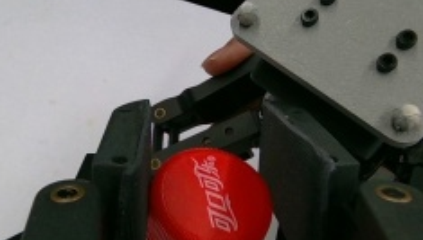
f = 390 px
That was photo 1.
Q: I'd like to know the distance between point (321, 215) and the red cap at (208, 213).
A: Approximately 1.1in.
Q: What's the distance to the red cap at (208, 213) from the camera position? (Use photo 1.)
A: Approximately 3.8in.
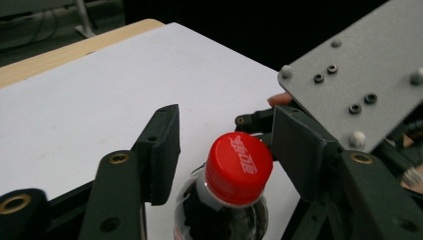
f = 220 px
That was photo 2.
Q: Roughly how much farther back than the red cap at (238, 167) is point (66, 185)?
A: Approximately 7.1in.
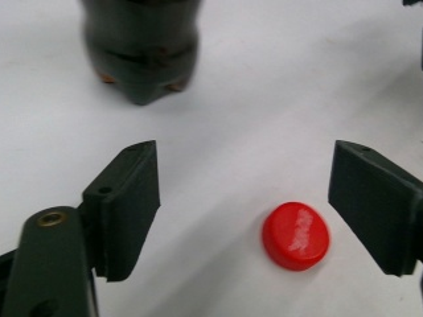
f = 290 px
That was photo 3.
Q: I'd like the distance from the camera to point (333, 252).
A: Approximately 5.4in.
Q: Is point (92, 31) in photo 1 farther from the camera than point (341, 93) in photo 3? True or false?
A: True.
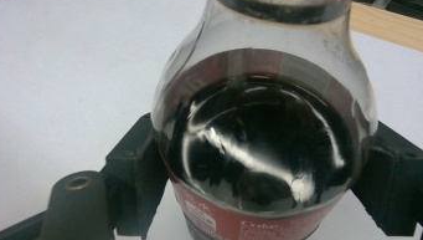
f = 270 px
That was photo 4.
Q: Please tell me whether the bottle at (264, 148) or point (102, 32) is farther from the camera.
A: Point (102, 32).
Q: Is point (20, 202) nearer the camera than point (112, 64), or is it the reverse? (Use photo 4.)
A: Point (20, 202).
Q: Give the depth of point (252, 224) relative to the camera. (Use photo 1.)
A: Approximately 3.7in.
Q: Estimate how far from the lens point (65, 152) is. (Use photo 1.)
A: Approximately 12.7in.
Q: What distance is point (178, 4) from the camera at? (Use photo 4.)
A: Approximately 13.5in.
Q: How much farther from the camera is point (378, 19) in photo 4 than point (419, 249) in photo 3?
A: 9.5in.
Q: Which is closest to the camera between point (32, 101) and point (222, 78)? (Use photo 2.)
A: Point (32, 101).
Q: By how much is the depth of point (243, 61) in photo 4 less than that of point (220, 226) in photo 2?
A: 2.0in.
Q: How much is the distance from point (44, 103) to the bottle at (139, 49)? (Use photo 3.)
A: Approximately 2.8in.
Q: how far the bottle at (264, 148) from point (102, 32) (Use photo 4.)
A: Approximately 12.0in.
